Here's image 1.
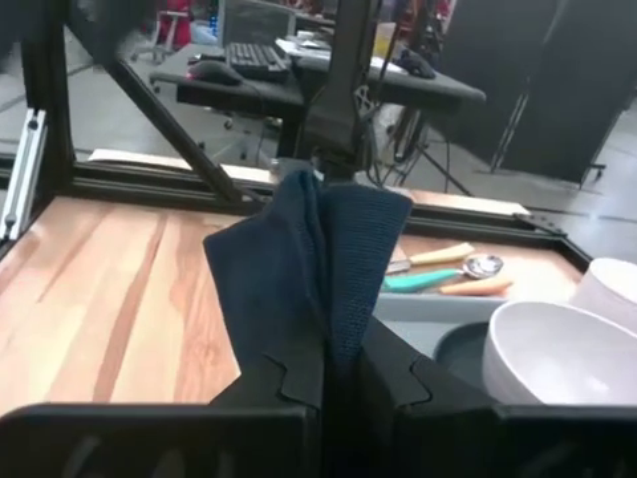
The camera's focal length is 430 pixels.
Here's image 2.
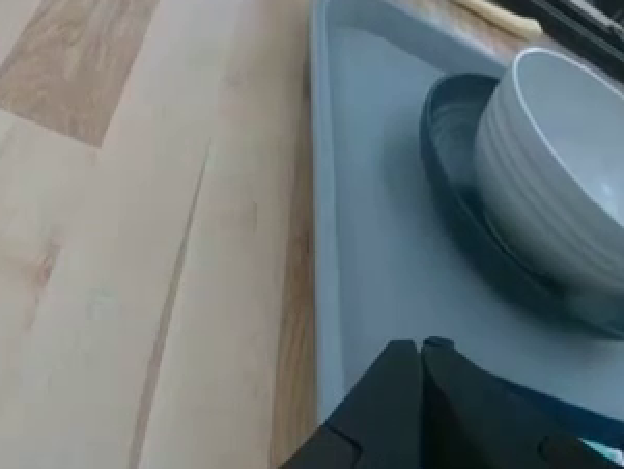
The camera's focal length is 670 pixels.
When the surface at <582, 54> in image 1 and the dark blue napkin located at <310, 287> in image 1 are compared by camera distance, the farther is the surface at <582, 54> in image 1.
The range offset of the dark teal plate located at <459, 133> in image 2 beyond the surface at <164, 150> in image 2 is 0.1 m.
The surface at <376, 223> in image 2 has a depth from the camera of 0.3 m.
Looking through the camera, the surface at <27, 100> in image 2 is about 0.3 m away.
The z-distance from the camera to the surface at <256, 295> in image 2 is 0.3 m.
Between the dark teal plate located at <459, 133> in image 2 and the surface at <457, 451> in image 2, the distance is 0.3 m.
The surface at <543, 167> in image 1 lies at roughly 3.8 m from the camera.
